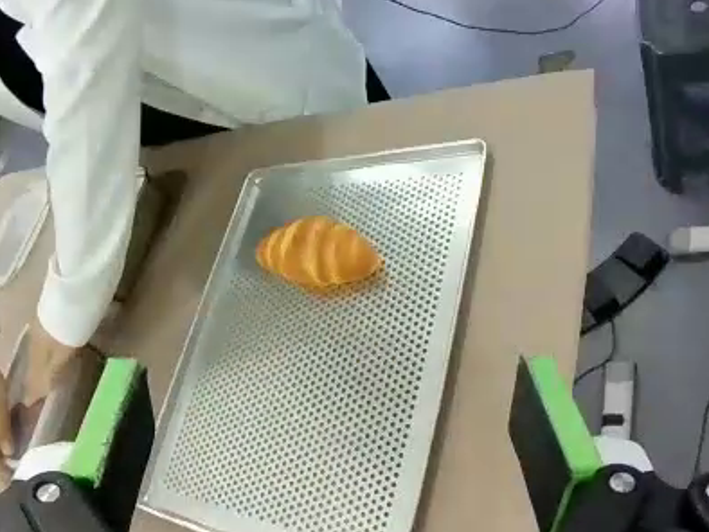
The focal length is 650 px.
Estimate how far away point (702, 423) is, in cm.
107.4
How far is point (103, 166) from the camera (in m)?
0.599
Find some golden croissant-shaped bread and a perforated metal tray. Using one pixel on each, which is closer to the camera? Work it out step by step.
Golden croissant-shaped bread: pixel (314, 252), depth ≈ 60.4 cm
Perforated metal tray: pixel (294, 443), depth ≈ 54.7 cm
Comparison: 54.7 < 60.4
Closer to the camera: perforated metal tray
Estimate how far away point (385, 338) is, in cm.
56.0
